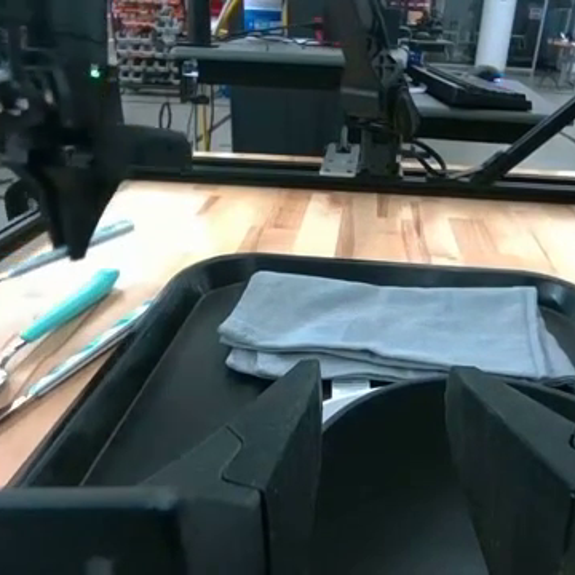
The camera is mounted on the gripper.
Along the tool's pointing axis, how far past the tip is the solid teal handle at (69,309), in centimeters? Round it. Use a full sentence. Looking down the gripper's axis, the fingertips are behind the solid teal handle at (69,309) by 29 cm.
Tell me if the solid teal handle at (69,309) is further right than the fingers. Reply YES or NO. NO.
